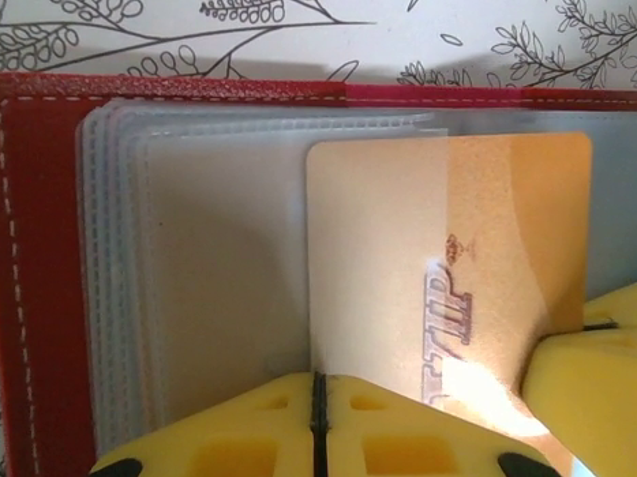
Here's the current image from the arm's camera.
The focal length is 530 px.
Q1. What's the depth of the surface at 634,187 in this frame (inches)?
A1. In camera coordinates, the surface at 634,187 has a depth of 5 inches.

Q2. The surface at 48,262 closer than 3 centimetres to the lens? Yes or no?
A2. no

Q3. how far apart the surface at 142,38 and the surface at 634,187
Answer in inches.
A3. The actual distance between the surface at 142,38 and the surface at 634,187 is close to 4 inches.

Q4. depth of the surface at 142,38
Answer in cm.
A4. From the viewpoint of this photo, the surface at 142,38 is 8 centimetres away.

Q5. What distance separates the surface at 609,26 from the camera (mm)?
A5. The surface at 609,26 sits 129 millimetres from the camera.

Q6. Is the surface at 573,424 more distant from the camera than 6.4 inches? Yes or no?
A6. no

